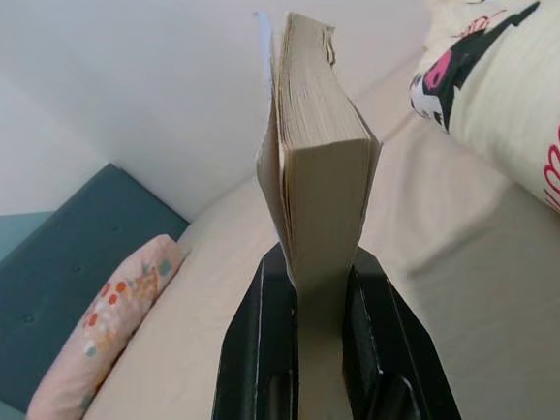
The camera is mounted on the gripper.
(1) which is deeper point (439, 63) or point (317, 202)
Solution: point (439, 63)
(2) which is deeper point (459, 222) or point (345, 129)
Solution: point (459, 222)
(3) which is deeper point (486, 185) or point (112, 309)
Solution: point (112, 309)
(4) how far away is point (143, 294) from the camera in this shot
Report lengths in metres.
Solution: 1.220 metres
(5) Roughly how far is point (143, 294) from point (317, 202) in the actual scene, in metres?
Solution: 1.257 metres
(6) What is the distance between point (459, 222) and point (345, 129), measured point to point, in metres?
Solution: 0.304 metres
